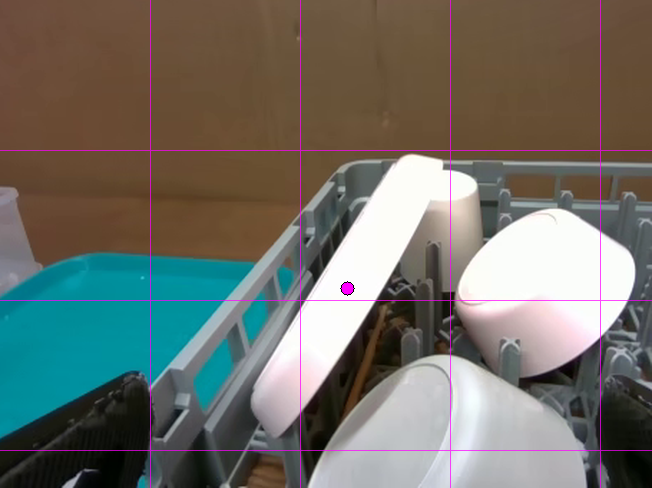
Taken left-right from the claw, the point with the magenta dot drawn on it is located 1.2 cm to the left.
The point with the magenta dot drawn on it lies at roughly 20.2 cm from the camera.
